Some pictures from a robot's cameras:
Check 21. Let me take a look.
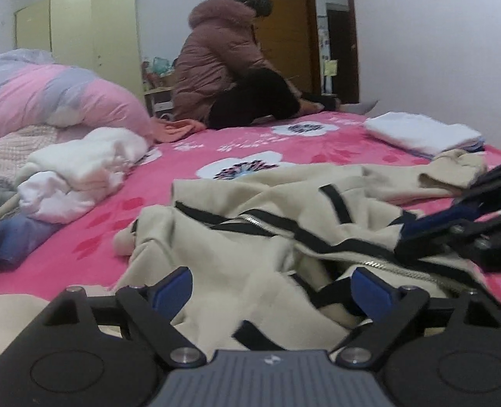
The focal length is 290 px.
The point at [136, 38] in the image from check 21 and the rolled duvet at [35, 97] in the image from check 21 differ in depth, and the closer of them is the rolled duvet at [35, 97] in the image from check 21.
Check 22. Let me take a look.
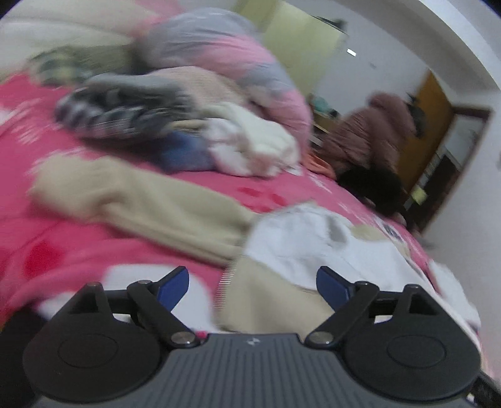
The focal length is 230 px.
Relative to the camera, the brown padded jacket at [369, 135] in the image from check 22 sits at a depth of 100.7 cm.
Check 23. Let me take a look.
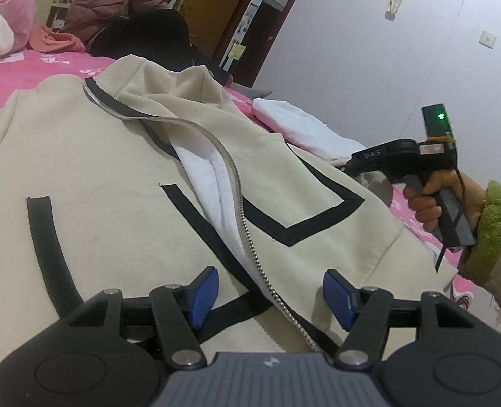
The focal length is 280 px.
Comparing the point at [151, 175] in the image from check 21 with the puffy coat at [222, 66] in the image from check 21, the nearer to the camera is the point at [151, 175] in the image from check 21.
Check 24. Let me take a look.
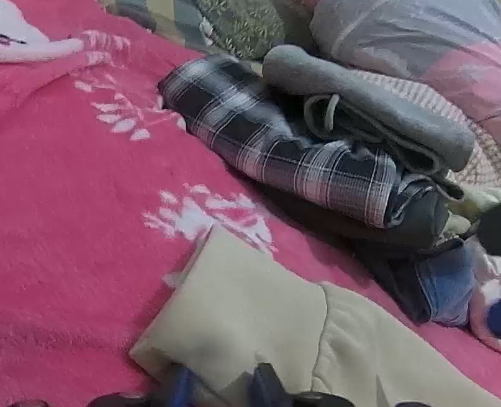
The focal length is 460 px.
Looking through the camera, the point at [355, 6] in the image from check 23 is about 140.3 cm away.
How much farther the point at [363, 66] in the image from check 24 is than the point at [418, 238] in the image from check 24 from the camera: 47.1 cm.
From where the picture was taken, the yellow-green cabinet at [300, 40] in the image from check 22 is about 204.5 cm away.
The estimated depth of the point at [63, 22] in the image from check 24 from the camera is 45.6 cm.
